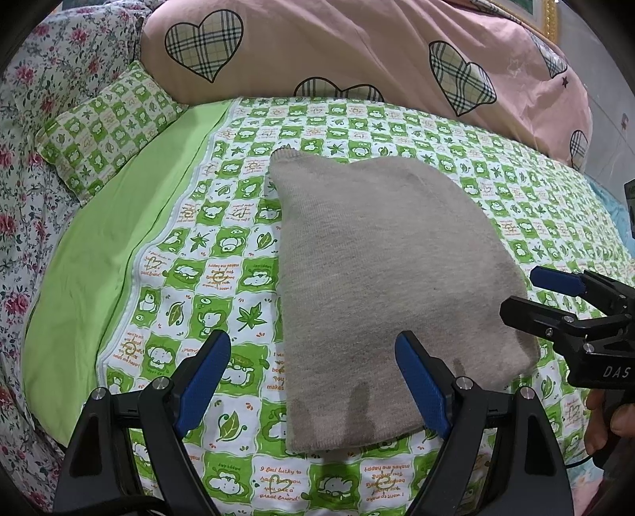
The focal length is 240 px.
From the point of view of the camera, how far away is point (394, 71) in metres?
0.414

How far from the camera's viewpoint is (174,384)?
7.0 cm

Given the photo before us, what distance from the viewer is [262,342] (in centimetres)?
21.1

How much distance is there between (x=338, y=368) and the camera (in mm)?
159

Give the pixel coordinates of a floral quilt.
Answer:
(28, 167)

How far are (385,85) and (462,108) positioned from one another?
0.227 m

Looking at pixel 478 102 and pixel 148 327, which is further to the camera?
pixel 478 102

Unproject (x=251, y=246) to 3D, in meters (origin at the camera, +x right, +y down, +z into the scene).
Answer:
(-0.071, -0.023, 0.281)

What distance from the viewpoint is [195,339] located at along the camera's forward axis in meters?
0.208

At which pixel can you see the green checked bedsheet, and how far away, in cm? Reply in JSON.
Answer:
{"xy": [222, 254], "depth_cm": 27.2}

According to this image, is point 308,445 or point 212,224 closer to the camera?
point 308,445

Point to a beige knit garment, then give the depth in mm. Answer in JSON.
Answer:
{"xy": [389, 278], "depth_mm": 188}

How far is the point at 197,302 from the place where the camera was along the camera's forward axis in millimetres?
230

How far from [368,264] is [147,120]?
607 mm

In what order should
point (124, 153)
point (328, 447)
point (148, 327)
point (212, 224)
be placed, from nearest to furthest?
1. point (328, 447)
2. point (148, 327)
3. point (212, 224)
4. point (124, 153)

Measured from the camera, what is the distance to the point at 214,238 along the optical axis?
286 mm

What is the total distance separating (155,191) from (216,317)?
27.6 centimetres

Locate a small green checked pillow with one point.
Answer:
(106,131)

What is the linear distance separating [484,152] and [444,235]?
394 mm

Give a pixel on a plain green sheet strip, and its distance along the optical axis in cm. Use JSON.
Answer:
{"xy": [118, 237], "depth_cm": 28.0}

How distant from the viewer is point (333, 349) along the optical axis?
0.165 metres

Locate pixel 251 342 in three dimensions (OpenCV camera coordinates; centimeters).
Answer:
(-5.5, 6.9, 21.0)
